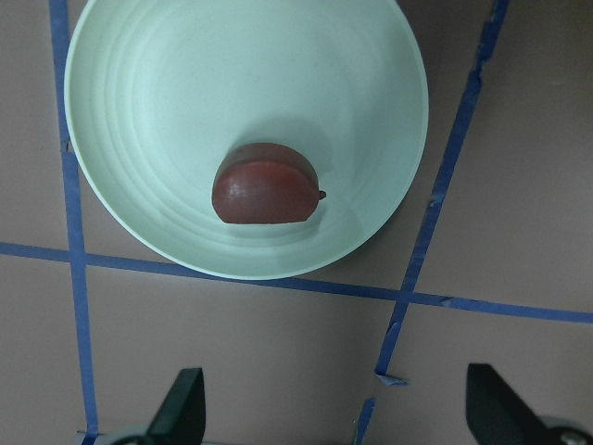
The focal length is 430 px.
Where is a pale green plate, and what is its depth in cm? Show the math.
Position in the image: (176, 82)
Edge pixels: (72, 139), (424, 139)
Size in pixels = 424 - 72 = 352 px
Real size ~ 19.6 cm
Distance from the camera = focal length * real size / size in pixels = 430 * 19.6 / 352 = 23.9 cm
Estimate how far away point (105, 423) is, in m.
0.386
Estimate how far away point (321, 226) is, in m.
0.285
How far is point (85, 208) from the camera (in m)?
0.288
